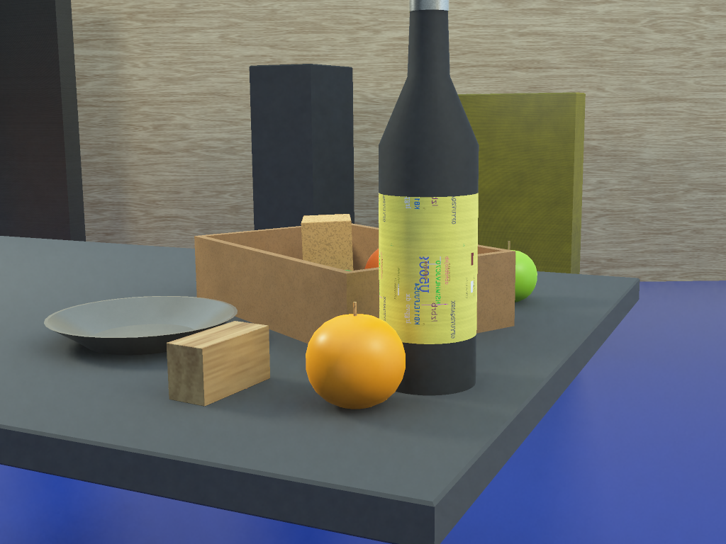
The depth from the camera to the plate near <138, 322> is 924 mm.
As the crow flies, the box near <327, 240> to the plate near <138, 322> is 205 mm.
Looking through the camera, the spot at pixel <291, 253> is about 1099 mm away.
